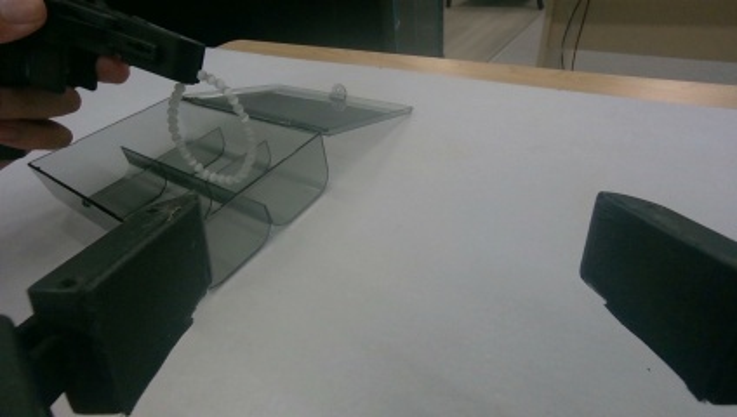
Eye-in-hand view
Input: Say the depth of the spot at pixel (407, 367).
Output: 169mm
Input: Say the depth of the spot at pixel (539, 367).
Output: 161mm
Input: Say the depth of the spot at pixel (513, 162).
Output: 278mm
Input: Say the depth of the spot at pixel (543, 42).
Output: 1382mm
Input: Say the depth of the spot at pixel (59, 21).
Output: 184mm
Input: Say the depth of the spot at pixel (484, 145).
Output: 301mm
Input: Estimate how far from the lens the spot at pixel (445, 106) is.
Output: 359mm
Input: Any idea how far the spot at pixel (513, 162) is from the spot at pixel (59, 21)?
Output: 281mm
